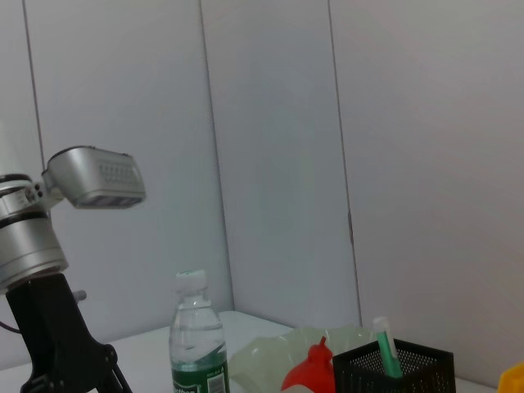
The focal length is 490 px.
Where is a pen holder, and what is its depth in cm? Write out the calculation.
Location: (428, 368)
Edge pixels: (334, 366), (453, 366)
Apparent size = 453 - 334 = 119 px
True size ≈ 9.6 cm
Depth = focal length × true size / apparent size = 490 × 9.6 / 119 = 39.5 cm
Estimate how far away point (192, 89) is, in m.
1.04
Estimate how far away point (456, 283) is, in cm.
60.6
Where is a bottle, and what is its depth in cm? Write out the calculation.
Location: (197, 344)
Edge pixels: (170, 334), (222, 330)
Apparent size = √((222 - 170)² + (334 - 330)²) = 52 px
True size ≈ 5.3 cm
Depth = focal length × true size / apparent size = 490 × 5.3 / 52 = 49.9 cm
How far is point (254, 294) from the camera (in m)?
1.01
